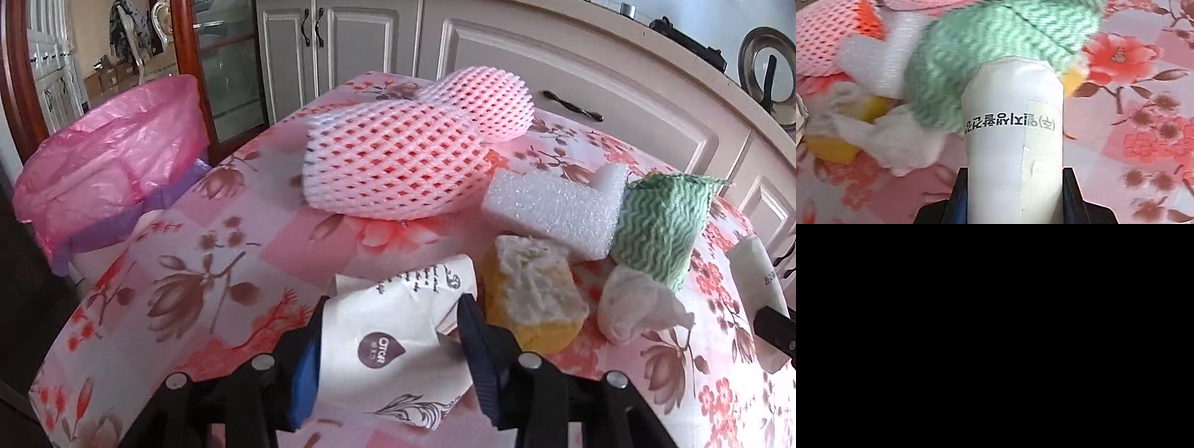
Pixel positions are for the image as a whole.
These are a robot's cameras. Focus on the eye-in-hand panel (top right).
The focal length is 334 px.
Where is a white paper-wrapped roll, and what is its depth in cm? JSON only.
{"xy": [1013, 130], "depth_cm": 11.2}
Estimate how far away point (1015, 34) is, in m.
0.187
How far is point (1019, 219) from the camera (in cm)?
10.1
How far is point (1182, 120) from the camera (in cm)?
21.5
